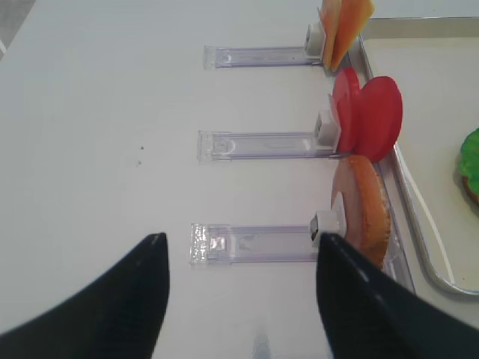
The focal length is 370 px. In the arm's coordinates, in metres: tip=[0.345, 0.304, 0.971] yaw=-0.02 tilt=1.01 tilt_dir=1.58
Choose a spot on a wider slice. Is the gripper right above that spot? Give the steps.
Wider slice: pixel (356, 179)
Where the gripper would land: (256, 354)
Gap right in the picture: about 0.077 m
Gap up in the picture: about 0.096 m
Picture right, in the arm's axes = (cos(yaw), sin(yaw)) = (cos(-0.02), sin(-0.02)) = (1.000, -0.020)
Picture up, in the arm's axes = (-sin(yaw), cos(yaw)) = (0.020, 1.000)
Move = gap right * picture right + gap up * picture up = 0.077 * (1.000, -0.020) + 0.096 * (0.020, 1.000) = (0.079, 0.094) m
Goal = tip + move = (0.345, 0.304) + (0.079, 0.094) = (0.424, 0.398) m
Length of the move = sqrt(0.079^2 + 0.094^2) = 0.123 m
Lined up (within 0.02 m)? 0.123 >= 0.02, so no
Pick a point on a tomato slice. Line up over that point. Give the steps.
Tomato slice: pixel (346, 82)
Where the gripper would land: (256, 354)
Gap right in the picture: about 0.094 m
Gap up in the picture: about 0.212 m
Picture right, in the arm's axes = (cos(yaw), sin(yaw)) = (cos(-0.02), sin(-0.02)) = (1.000, -0.020)
Picture up, in the arm's axes = (-sin(yaw), cos(yaw)) = (0.020, 1.000)
Move = gap right * picture right + gap up * picture up = 0.094 * (1.000, -0.020) + 0.212 * (0.020, 1.000) = (0.098, 0.210) m
Goal = tip + move = (0.345, 0.304) + (0.098, 0.210) = (0.443, 0.514) m
Length of the move = sqrt(0.098^2 + 0.210^2) = 0.232 m
Lined up before moving (within 0.02 m)? 0.232 >= 0.02, so no
